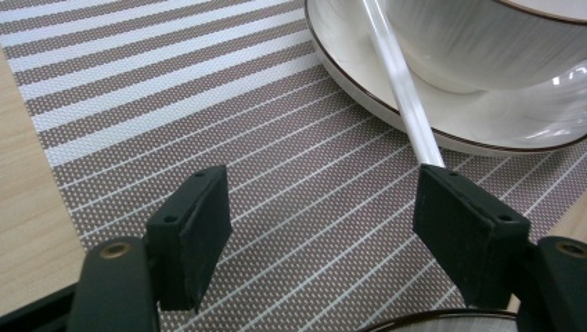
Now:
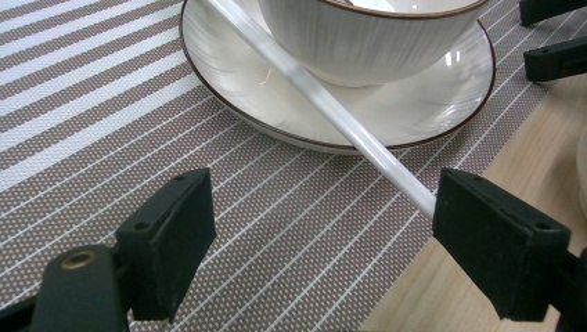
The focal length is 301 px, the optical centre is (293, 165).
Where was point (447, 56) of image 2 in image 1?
[549, 76]
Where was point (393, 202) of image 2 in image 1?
hidden
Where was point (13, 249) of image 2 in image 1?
[137, 189]
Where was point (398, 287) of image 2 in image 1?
hidden
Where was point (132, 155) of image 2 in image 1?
[243, 122]
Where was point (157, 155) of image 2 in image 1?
[266, 126]
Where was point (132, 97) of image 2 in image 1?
[242, 70]
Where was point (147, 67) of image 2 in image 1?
[255, 45]
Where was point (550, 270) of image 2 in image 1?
on the gripper
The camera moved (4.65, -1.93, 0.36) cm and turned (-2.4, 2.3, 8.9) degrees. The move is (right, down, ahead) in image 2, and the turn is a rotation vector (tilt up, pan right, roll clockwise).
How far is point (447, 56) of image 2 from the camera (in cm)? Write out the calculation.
Same point in image 1: (549, 76)
Lens distortion: small
With the camera's turn undone = (549, 76) rotated by (2.4, -2.3, -8.9) degrees = (515, 28)
Parallax in x = 515 - 447 = 68 px
Pixels from centre = 515 - 293 = 222 px
Depth = (focal length * move right - pixels from centre * move ahead) / parallax = (301 * 4.65 - 222 * 0.36) / 68 = (1399.65 - 79.92) / 68 = 1319.73 / 68 = 19.4 cm
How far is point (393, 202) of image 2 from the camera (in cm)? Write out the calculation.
Same point in image 1: hidden, so can't triangulate
Depth ≈ 15.4 cm
